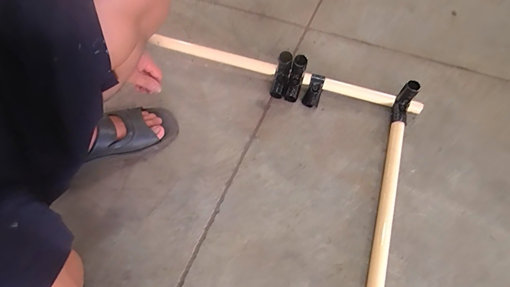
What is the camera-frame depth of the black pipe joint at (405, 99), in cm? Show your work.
Opposite edges: (413, 80), (396, 121)
Actual size parallel to the image plane ≈ 9.8 cm
Apparent size = √((413 - 396)² + (121 - 80)²) = 44 px
Focal length ≈ 310 px
Depth = focal length · actual size / apparent size = 310 · 9.8 / 44 = 69.0 cm
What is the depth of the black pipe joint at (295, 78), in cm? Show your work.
Opposite edges: (302, 54), (289, 101)
Actual size parallel to the image plane ≈ 11.4 cm
Apparent size = √((302 - 289)² + (101 - 54)²) = 49 px
Depth = focal length · actual size / apparent size = 310 · 11.4 / 49 = 72.1 cm
